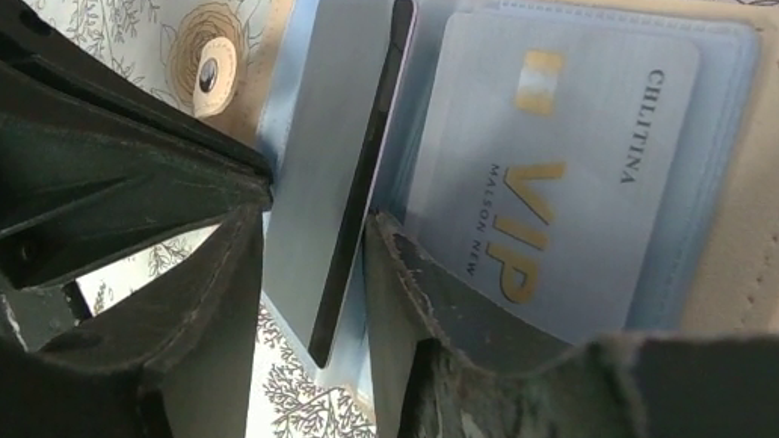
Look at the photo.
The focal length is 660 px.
Q1. If a left-to-right scan line sweeps across the photo, does it pass the gripper after or before the VIP card at (559, 165)?
A1. Before.

Q2. If this photo were turned upside down, would the VIP card at (559, 165) show up to the right or left of the grey card at (340, 120)?
A2. Left.

